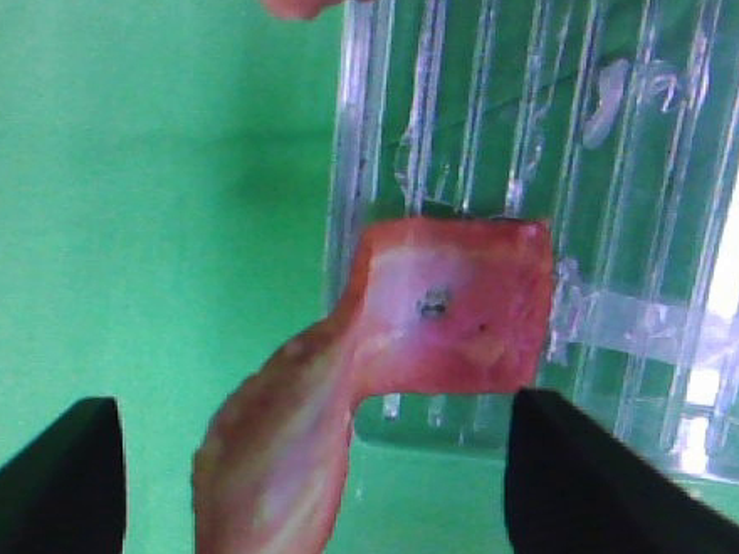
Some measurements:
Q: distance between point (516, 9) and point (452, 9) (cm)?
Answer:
~1.3 cm
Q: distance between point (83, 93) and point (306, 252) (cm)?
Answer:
~6.2 cm
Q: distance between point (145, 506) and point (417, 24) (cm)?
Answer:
~14.0 cm
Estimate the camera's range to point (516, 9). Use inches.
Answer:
~6.9 in
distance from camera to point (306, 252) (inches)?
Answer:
~7.6 in
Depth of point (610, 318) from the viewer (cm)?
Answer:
~19.7 cm
